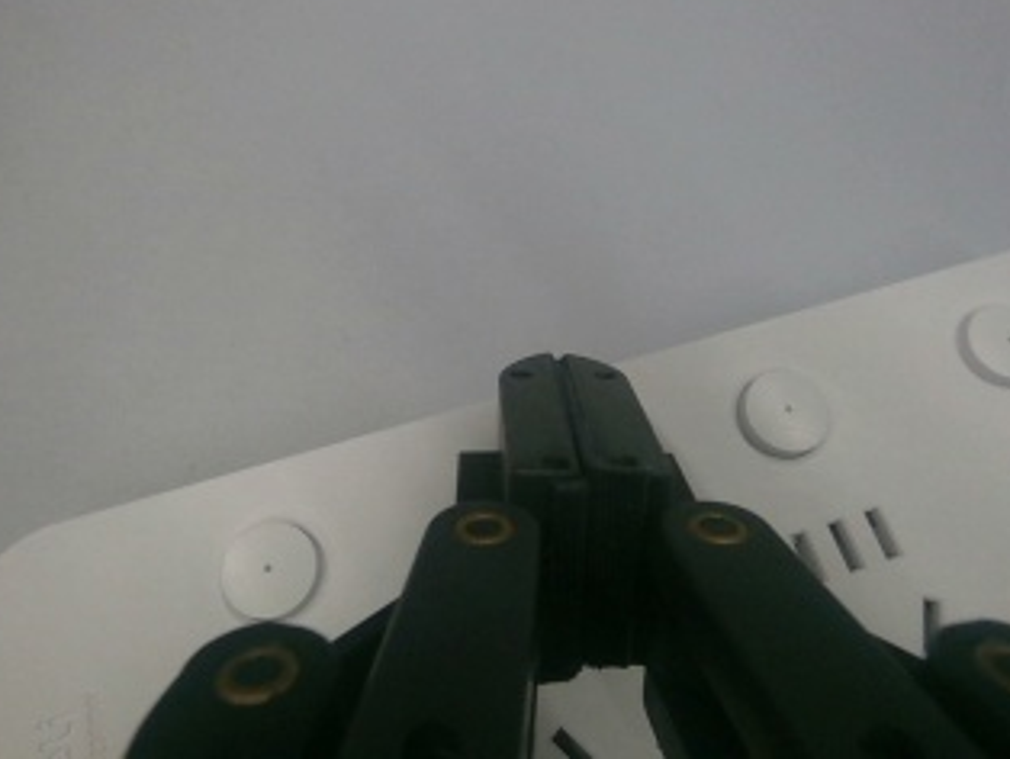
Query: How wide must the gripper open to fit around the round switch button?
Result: approx. 1.4 centimeters
